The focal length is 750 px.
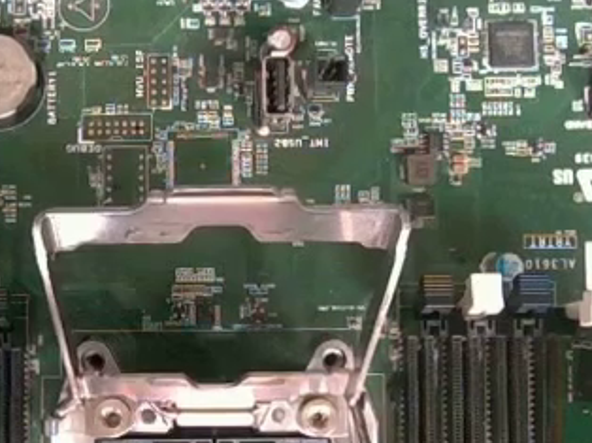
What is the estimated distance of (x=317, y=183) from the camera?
0.594 feet

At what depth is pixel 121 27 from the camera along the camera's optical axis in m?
0.179

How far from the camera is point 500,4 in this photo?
7.60 inches

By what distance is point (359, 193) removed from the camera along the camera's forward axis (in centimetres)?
18.2

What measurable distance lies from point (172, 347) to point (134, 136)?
5.1 cm

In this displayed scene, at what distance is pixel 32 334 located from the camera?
0.546 ft

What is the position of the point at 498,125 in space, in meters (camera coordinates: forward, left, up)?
(0.189, -0.047, 0.022)

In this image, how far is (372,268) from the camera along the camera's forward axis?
18.0 cm

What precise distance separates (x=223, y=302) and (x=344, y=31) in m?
0.071

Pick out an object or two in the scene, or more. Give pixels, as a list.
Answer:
- cpu cover (219, 219)

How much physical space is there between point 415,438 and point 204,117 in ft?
0.293

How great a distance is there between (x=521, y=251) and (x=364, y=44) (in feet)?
0.202

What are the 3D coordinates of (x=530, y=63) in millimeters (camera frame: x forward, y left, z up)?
(191, -55, 37)

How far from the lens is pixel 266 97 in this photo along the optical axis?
17.2cm

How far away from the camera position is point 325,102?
0.603ft
